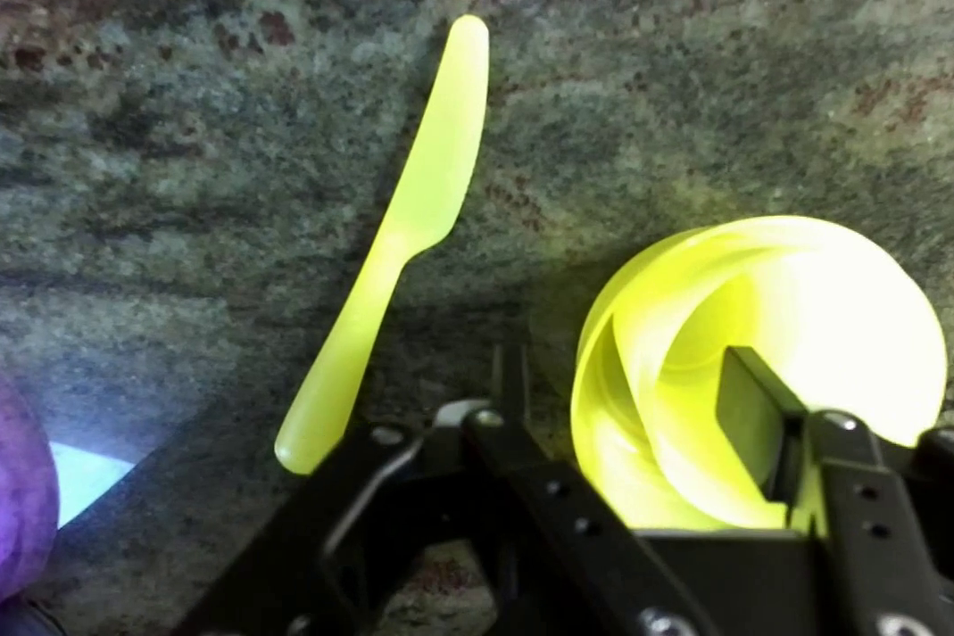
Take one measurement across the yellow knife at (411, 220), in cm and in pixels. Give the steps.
True span ≈ 17.0 cm
Endpoints: (304, 473), (487, 43)
Span in pixels = √((487 - 304)² + (473 - 43)²) = 467 px
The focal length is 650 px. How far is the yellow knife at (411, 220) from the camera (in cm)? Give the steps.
Depth = focal length · true span / span in pixels = 650 · 17.0 / 467 = 23.7 cm
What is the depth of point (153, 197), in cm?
21.9
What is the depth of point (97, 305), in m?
0.229
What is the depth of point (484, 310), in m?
0.243
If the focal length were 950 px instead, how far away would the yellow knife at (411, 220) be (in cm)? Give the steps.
Depth = focal length · true span / span in pixels = 950 · 17.0 / 467 = 34.6 cm
